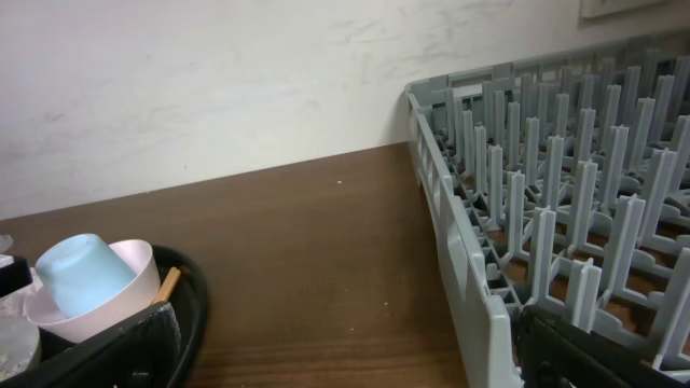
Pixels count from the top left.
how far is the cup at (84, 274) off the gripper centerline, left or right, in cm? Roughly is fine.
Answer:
Left 24 cm
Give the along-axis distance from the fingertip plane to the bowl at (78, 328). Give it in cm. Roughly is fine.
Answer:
16 cm
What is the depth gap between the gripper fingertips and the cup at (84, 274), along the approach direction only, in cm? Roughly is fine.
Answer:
19 cm
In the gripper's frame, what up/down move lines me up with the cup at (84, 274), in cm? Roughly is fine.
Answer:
Down 13 cm
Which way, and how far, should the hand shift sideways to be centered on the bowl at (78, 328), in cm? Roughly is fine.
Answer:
Left 24 cm
